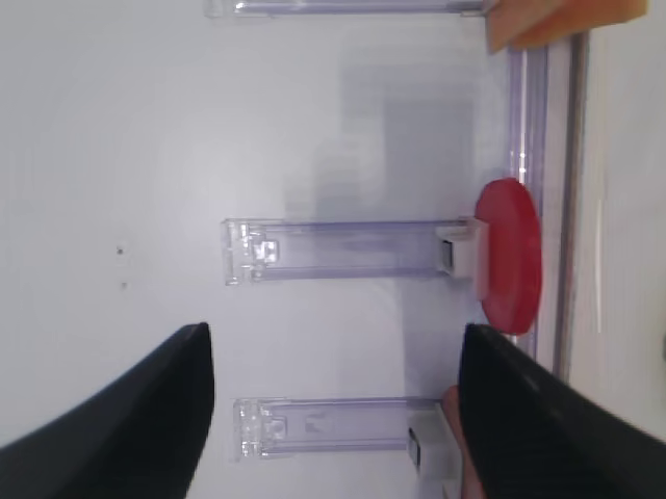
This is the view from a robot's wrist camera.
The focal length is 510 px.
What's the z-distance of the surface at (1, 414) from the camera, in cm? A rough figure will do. about 32cm
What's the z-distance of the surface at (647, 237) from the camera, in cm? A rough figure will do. about 31cm
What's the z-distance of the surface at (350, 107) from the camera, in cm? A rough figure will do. about 29cm
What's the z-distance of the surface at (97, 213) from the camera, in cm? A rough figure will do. about 30cm
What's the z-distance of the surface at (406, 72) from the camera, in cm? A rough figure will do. about 29cm
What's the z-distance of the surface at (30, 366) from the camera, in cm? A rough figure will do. about 31cm
